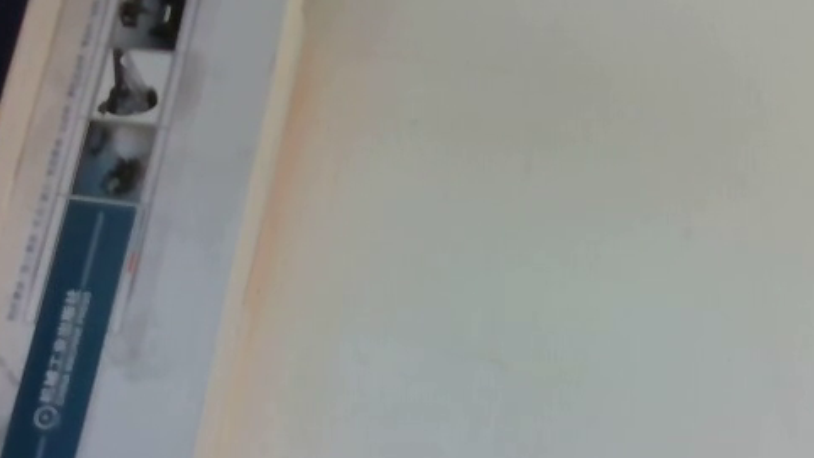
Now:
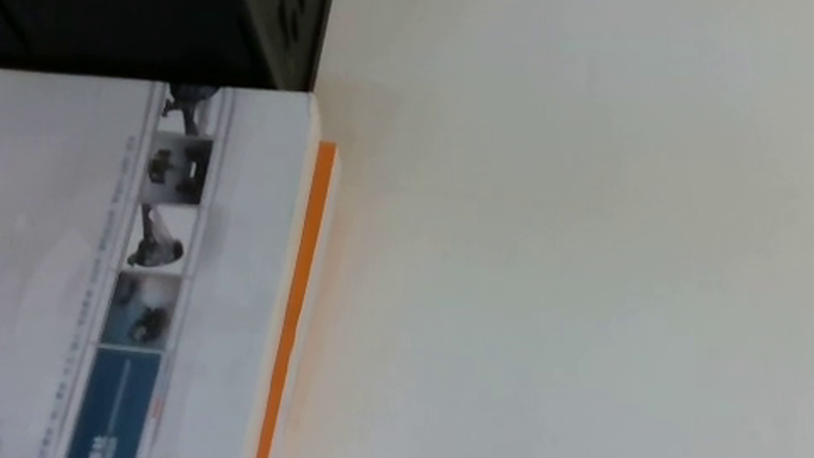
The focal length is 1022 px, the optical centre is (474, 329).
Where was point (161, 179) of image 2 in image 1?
[133, 23]
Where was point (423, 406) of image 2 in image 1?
[408, 274]
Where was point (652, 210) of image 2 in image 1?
[650, 76]
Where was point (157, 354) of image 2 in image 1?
[132, 207]
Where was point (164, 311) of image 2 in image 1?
[138, 163]
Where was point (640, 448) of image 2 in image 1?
[630, 320]
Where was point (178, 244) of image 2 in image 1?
[152, 92]
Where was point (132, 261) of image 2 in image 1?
[103, 109]
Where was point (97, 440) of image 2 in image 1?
[70, 294]
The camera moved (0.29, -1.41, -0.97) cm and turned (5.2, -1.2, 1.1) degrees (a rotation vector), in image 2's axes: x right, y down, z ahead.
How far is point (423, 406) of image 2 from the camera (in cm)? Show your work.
In image 1: (408, 274)
Lens distortion: small
With the camera's turn undone = (408, 274) rotated by (-5.2, 1.2, -1.1) degrees = (429, 368)
Shift in y = 368 - 406 = -38 px
Pixels from centre = 368 - 329 = 39 px
Depth = (focal length · move down - pixels from centre · move ahead) / shift = (1022 · (-1.41) - 39 · (-0.97)) / (-38) = (-1441.02 - (-37.83)) / (-38) = -1403.19 / (-38) = 36.9 cm
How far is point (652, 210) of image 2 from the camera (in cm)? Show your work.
In image 1: (650, 76)
Lens distortion: small
With the camera's turn undone = (650, 76) rotated by (-5.2, 1.2, -1.1) degrees = (665, 168)
Shift in y = 168 - 210 = -42 px
Pixels from centre = 168 - 329 = -161 px
Depth = (focal length · move down - pixels from centre · move ahead) / shift = (1022 · (-1.41) - (-161) · (-0.97)) / (-42) = (-1441.02 - 156.17) / (-42) = -1597.19 / (-42) = 38.0 cm
